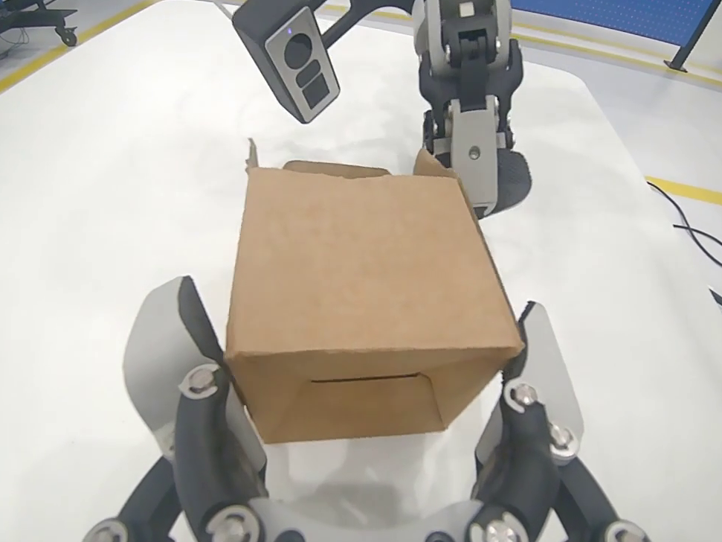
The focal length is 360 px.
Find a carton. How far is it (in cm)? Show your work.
Location: (359, 270)
Edge pixels: (231, 293), (509, 304)
Apparent size = sqrt((509 - 231)^2 + (304 - 293)^2) = 278 px
True size ≈ 8.0 cm
Depth = focal length * true size / apparent size = 360 * 8.0 / 278 = 10.4 cm
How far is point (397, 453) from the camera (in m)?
0.15
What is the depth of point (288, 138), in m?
0.29
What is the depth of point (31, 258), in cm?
19.0
